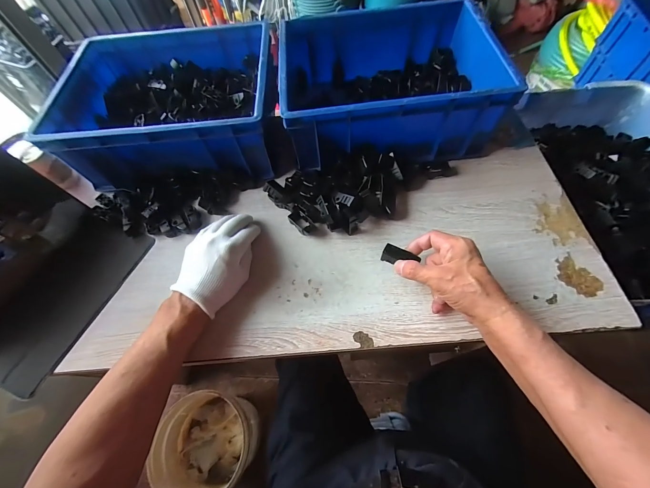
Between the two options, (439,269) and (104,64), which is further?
(104,64)

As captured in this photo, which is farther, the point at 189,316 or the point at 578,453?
the point at 189,316

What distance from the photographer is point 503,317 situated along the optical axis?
11.50 inches

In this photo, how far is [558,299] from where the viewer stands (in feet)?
1.223

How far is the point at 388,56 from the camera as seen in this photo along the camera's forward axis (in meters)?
0.570

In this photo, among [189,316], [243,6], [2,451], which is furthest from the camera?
[243,6]

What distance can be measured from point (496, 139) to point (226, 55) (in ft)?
1.741

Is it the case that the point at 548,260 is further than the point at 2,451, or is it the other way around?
the point at 2,451

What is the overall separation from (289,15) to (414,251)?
4.930 feet

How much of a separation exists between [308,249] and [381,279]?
0.119m

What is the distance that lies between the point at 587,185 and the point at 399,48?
431 mm

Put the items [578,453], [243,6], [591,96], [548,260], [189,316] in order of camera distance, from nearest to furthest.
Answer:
[578,453] → [189,316] → [548,260] → [591,96] → [243,6]

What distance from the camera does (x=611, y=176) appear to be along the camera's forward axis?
0.526 m

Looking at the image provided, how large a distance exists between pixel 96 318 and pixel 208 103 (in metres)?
0.390

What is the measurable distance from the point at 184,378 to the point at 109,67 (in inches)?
37.90

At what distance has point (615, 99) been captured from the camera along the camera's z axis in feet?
2.183

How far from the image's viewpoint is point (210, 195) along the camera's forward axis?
473 mm

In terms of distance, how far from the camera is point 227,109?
514mm

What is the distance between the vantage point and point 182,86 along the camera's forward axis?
53.0cm

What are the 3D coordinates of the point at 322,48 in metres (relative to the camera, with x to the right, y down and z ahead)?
(-0.004, -0.379, 0.552)

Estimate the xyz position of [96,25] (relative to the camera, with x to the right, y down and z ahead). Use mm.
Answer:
(-1333, -1272, 1659)

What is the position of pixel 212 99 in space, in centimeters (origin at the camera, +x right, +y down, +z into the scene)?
(-20.4, -26.0, 51.4)

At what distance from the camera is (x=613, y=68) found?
0.855m
